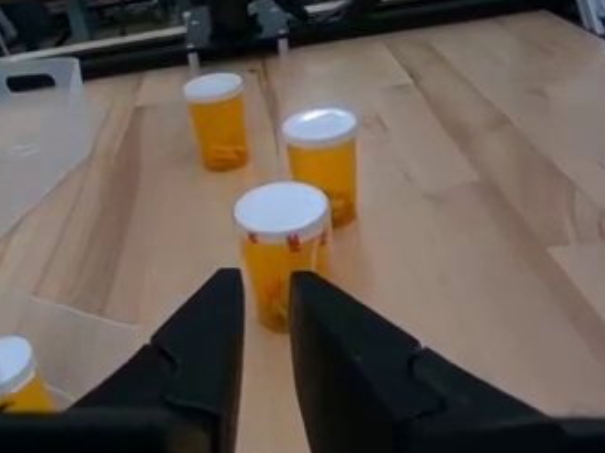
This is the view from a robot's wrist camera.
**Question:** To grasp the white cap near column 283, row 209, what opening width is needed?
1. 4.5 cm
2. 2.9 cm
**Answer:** 1.

